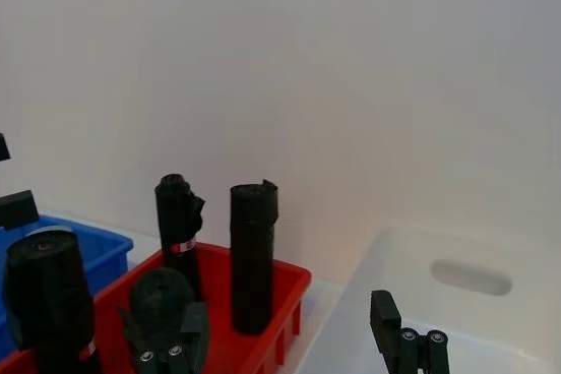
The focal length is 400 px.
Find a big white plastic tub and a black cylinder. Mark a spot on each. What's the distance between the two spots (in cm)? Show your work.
Big white plastic tub: at (522, 317), depth ≈ 40.5 cm
Black cylinder: at (254, 202), depth ≈ 37.7 cm
Gap in the image plane ≈ 29.7 cm
Depth gap = 40.5 − 37.7 = 2.8 cm
Distance = √(gap in the image plane² + depth gap²) = √(29.7² + 2.8²) = 29.8 cm
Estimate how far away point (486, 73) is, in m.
0.386
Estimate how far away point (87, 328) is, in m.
0.296
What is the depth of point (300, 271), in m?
0.421
